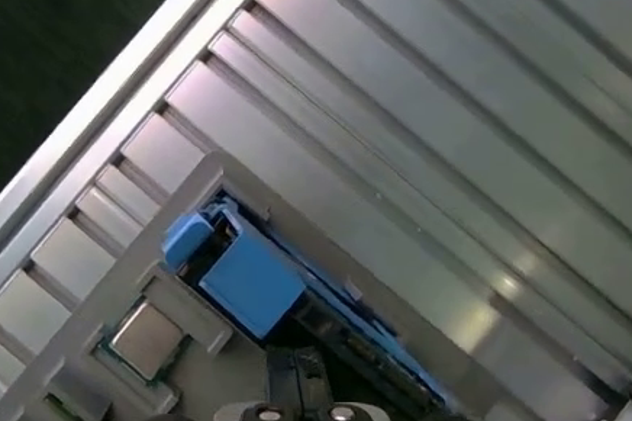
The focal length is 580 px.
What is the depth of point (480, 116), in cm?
33.8
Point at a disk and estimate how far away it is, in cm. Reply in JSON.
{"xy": [251, 285], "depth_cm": 17.4}
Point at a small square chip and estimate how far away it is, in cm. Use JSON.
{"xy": [142, 340], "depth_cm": 31.0}
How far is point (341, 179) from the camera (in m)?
0.33
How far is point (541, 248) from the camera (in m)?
0.33
